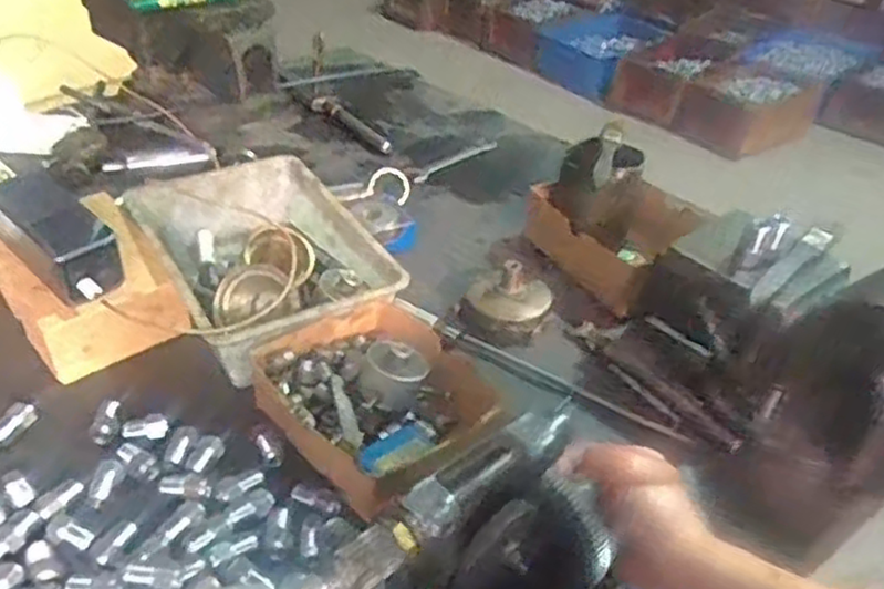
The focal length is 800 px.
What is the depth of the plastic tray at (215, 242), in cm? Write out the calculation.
Endpoints: (131, 188), (251, 384)
True size: about 20.5 cm
Size in the image = sqrt((251 - 131)^2 + (384 - 188)^2) = 230 px
Depth = focal length * true size / size in the image = 800 * 20.5 / 230 = 71.3 cm
